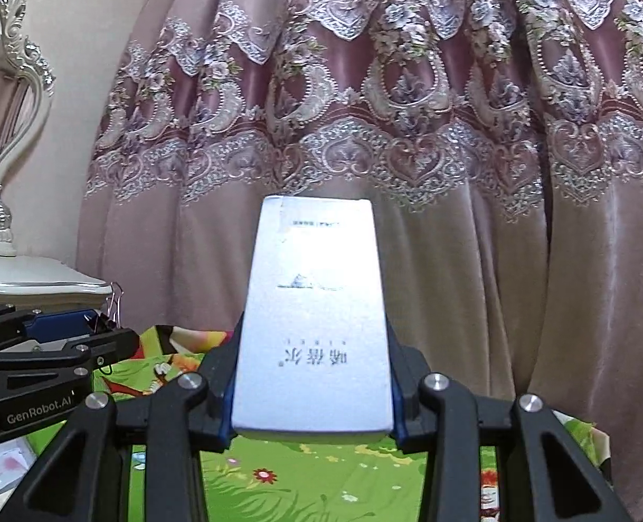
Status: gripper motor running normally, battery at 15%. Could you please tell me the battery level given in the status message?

15%

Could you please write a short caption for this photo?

A robot gripper holds an item in front of a draped, embroidered curtain.

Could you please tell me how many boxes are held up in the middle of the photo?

There is one box held up in the middle.

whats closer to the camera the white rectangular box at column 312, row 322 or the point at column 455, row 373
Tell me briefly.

The white rectangular box at column 312, row 322 is the nearer one.

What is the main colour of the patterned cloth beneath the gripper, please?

The patterned cloth is mainly bright green.

